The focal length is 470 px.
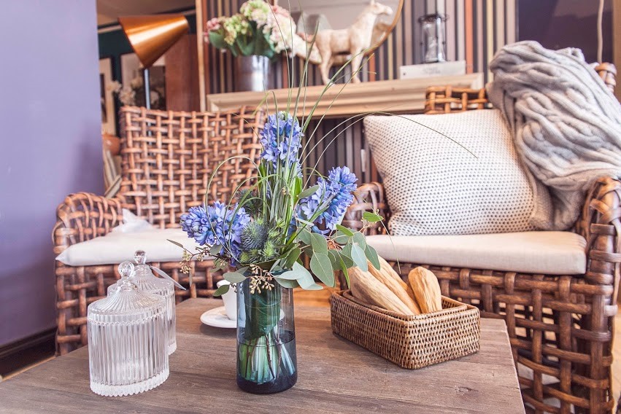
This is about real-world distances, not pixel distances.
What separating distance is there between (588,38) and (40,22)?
253 cm

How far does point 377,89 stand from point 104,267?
1688mm

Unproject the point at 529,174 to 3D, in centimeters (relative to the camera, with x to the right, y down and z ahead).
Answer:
(68, -10, 147)

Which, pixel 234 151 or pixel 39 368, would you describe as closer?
pixel 39 368

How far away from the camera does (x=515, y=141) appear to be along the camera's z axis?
5.05ft

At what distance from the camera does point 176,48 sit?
11.0 feet

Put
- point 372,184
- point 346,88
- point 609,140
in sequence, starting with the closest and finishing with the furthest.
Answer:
point 609,140 → point 372,184 → point 346,88

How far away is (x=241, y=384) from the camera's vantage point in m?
0.63

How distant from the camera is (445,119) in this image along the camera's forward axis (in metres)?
1.60

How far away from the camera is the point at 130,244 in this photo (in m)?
1.30

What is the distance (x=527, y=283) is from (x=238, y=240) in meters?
0.78

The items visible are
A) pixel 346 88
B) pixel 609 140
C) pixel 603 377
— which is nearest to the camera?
pixel 603 377

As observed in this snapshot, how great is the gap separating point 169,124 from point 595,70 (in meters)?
1.54

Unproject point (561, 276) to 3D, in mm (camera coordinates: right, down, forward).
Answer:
(564, 157, 1065)

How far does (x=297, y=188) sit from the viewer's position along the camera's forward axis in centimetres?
64

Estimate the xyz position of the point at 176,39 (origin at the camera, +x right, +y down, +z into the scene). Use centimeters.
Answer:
(-72, -89, 253)

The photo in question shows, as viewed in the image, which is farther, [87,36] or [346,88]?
[346,88]

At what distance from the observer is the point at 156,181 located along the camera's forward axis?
1.80m

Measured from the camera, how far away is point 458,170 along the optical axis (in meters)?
1.46

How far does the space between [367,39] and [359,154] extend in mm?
649

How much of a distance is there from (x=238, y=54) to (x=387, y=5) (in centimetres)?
87

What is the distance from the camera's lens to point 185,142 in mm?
1890

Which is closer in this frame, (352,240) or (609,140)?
(352,240)
